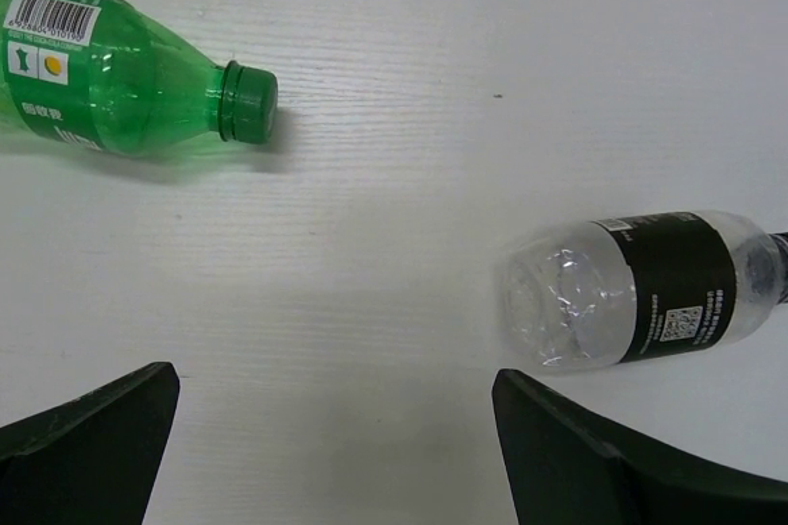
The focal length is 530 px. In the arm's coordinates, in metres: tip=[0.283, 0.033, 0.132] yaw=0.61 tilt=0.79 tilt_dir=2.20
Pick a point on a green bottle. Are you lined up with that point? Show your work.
Green bottle: at (101, 72)
Spot straight below the gripper: (348, 331)
Offset right in the image ≈ -0.090 m
Offset up in the image ≈ 0.103 m
Image right, in the arm's axes = (cos(yaw), sin(yaw)) = (cos(0.61), sin(0.61)) = (0.820, 0.573)
Image up, in the arm's axes = (-sin(yaw), cos(yaw)) = (-0.573, 0.820)
Move = offset right * image right + offset up * image up = -0.090 * (0.820, 0.573) + 0.103 * (-0.573, 0.820) = (-0.133, 0.033) m
Target = tip + move = (0.283, 0.033) + (-0.133, 0.033) = (0.150, 0.066) m
Length of the move = sqrt((-0.133)^2 + 0.033^2) = 0.137 m
Lined up (within 0.02 m)? 0.137 >= 0.02, so no
